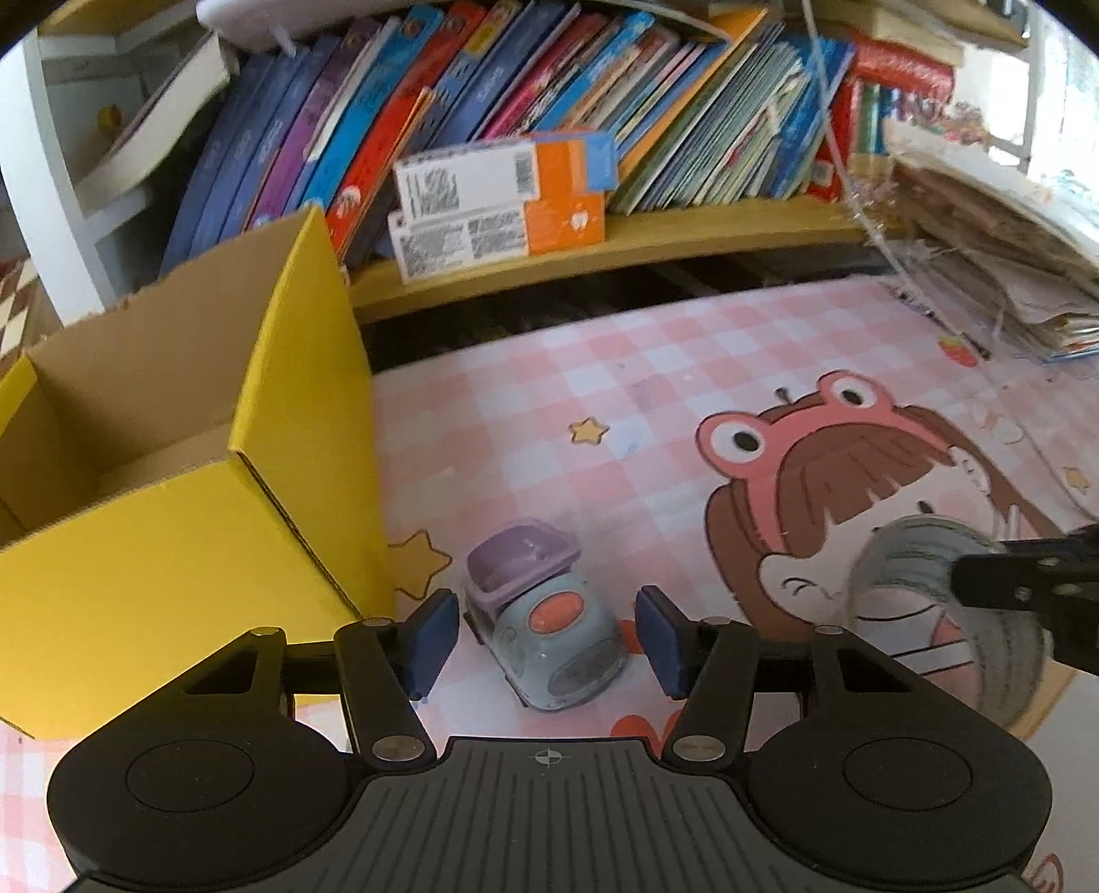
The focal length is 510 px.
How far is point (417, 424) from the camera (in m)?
0.275
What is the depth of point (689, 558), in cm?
20.2
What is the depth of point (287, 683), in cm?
8.3
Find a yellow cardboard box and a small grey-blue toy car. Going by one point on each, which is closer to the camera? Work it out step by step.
Yellow cardboard box: pixel (137, 605), depth ≈ 10.2 cm
Small grey-blue toy car: pixel (542, 619), depth ≈ 14.5 cm
Comparison: 10.2 < 14.5
Answer: yellow cardboard box
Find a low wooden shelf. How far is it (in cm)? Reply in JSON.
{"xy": [617, 240], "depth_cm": 34.2}
